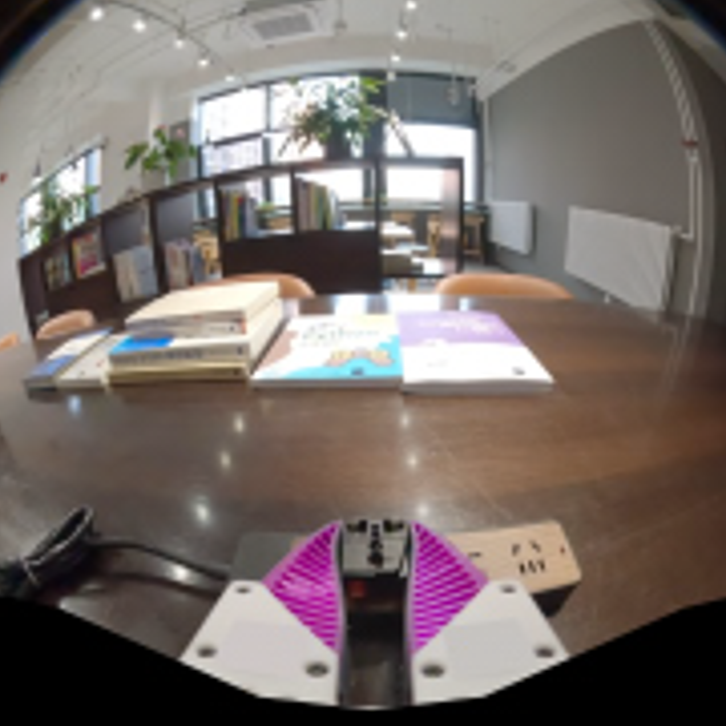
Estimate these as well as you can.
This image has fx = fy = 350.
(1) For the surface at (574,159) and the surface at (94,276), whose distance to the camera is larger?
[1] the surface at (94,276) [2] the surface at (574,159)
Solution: 2
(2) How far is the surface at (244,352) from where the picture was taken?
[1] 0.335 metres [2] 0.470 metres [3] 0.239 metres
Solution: 2
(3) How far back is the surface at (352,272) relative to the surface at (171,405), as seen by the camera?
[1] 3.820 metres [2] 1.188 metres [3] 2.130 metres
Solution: 2
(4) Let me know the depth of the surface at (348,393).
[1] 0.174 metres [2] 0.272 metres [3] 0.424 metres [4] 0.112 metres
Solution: 3
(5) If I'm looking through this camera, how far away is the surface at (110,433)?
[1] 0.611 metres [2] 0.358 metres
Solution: 2
